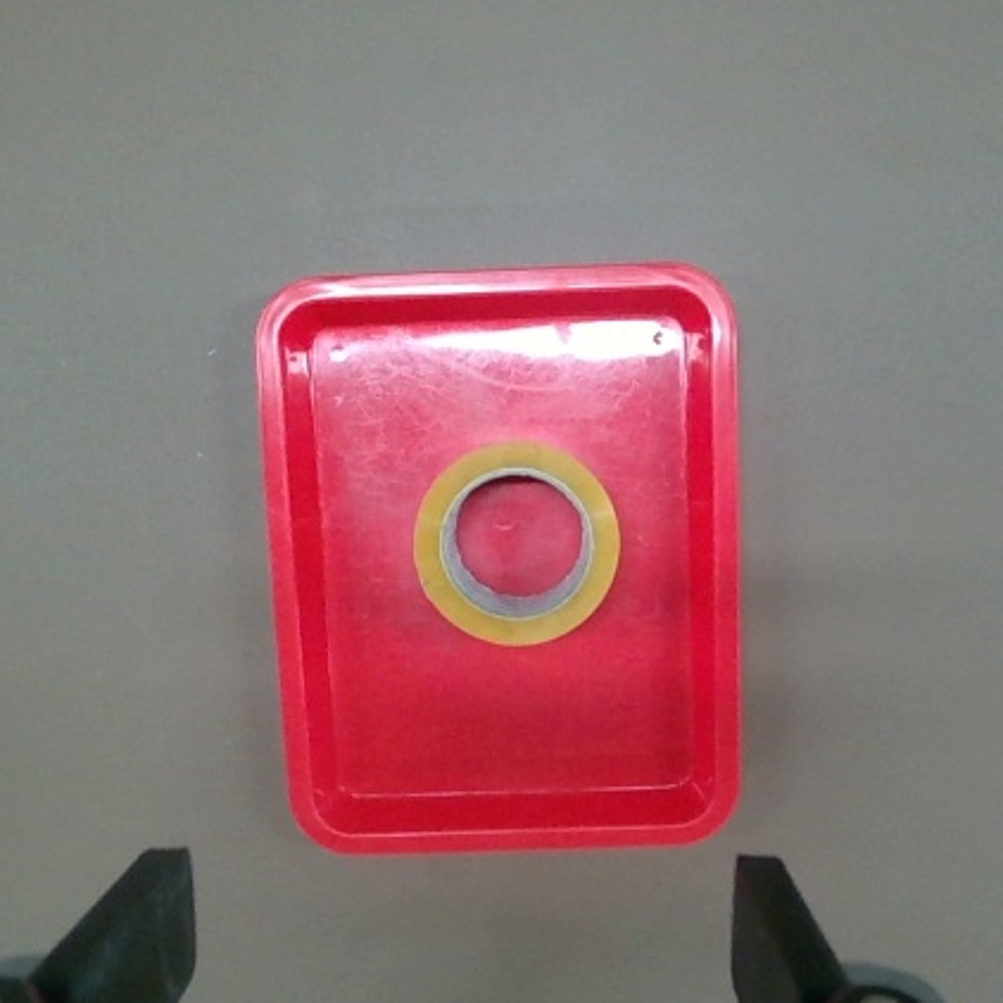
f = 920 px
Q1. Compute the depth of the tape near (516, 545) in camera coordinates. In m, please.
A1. 0.549m

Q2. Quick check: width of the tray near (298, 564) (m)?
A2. 0.266m

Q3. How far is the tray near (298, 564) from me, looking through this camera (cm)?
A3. 52.7cm

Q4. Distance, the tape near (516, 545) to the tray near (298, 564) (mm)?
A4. 127mm

